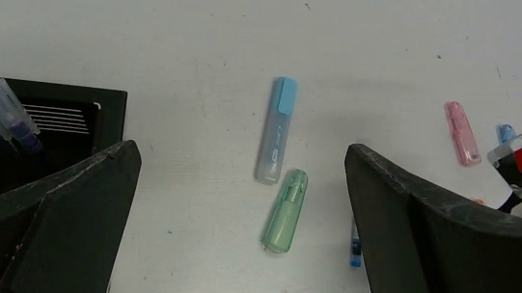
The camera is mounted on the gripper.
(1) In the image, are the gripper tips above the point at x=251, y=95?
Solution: No.
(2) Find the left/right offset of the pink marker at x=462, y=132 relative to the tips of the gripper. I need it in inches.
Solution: Taken left-right from the claw, the pink marker at x=462, y=132 is located 10.8 in right.
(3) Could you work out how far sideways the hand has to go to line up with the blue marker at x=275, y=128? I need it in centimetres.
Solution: To line the gripper up with the blue marker at x=275, y=128, it needs to move 2.7 cm right.
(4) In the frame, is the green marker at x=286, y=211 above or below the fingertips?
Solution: The green marker at x=286, y=211 appears below the fingertips in the frame.
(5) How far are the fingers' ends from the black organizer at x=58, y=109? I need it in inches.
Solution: The black organizer at x=58, y=109 is located 5.9 in from the end effector's fingertips.
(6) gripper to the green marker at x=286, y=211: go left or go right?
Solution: To line up with the green marker at x=286, y=211, the gripper must shift right.
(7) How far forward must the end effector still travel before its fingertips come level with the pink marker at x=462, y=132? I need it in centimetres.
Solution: Ignoring sideways offset, the pink marker at x=462, y=132 is ahead of the fingertips along the gripper's axis by 20.5 cm.
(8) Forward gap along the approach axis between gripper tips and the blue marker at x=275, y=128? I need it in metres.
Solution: The gripper's remaining advance to be level with the blue marker at x=275, y=128 is 0.156 m.
